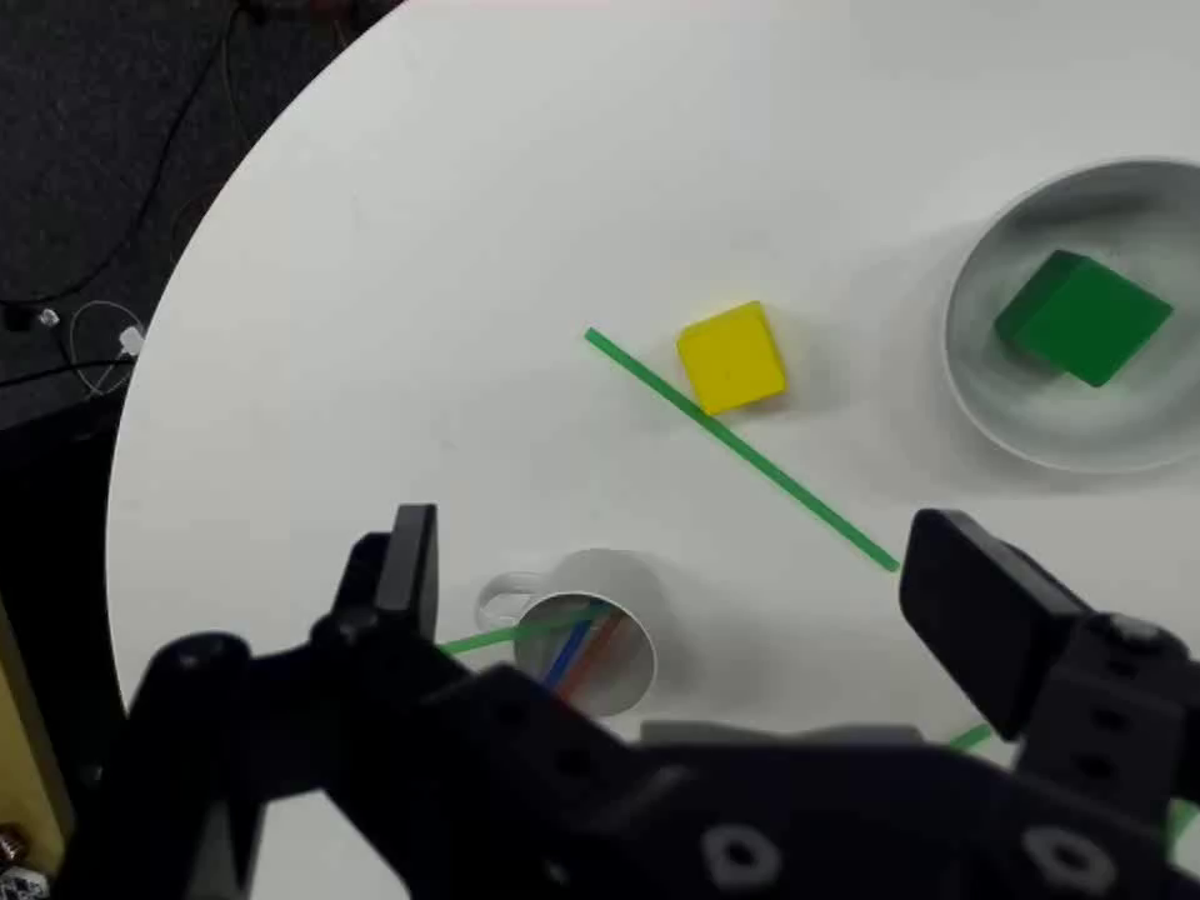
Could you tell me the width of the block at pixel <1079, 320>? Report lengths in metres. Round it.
0.06 metres.
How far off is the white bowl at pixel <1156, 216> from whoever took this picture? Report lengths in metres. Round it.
0.48 metres.
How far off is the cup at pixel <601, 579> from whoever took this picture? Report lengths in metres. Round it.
0.57 metres.
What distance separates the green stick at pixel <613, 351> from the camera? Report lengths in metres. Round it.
0.58 metres.
